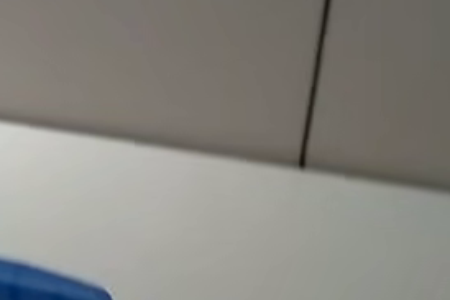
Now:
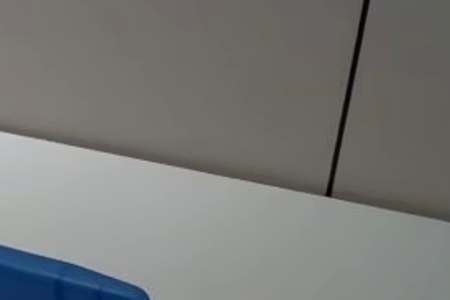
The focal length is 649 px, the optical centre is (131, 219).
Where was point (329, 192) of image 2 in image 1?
[302, 160]
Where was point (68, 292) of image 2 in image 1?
[23, 296]
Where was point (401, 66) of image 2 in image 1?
[371, 27]
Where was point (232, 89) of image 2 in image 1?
[194, 59]
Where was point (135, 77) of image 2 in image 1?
[90, 50]
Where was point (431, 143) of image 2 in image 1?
[405, 107]
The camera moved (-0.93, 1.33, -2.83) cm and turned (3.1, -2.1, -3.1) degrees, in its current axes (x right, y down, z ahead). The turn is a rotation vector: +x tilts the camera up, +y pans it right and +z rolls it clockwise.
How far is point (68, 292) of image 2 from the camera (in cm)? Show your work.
Match in image 1: (23, 296)
Lens distortion: small
Corrected for the turn = (23, 296) rotated by (-3.1, 2.1, 3.1) degrees = (42, 326)
Parallax in y = 326 - 292 = 34 px
Pixels from centre = 326 - 219 = 107 px
Depth = (focal length * move down - pixels from centre * move ahead) / parallax = (649 * 1.33 - 107 * (-2.83)) / 34 = (863.17 - (-302.81)) / 34 = 1165.98 / 34 = 34.3 cm
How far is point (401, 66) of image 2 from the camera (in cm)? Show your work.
Match in image 1: (371, 27)
Lens distortion: small
Corrected for the turn = (371, 27) rotated by (-3.1, 2.1, 3.1) degrees = (404, 76)
Parallax in y = 76 - 66 = 10 px
Pixels from centre = 76 - 219 = -143 px
Depth = (focal length * move down - pixels from centre * move ahead) / parallax = (649 * 1.33 - (-143) * (-2.83)) / 10 = (863.17 - 404.69) / 10 = 458.48 / 10 = 45.8 cm
